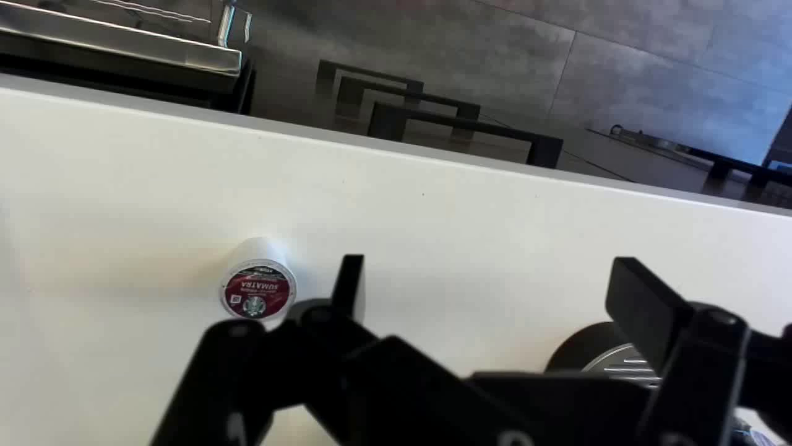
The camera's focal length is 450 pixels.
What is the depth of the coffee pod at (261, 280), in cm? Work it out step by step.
True size ≈ 4.8 cm
Endpoints: (228, 269), (295, 293)
Size in pixels = √((295 - 228)² + (293 - 269)²) = 71 px
Depth = focal length × true size / size in pixels = 450 × 4.8 / 71 = 30.4 cm
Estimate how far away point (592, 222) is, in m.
0.409
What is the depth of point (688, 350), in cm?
9.4
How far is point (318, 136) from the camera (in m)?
0.333
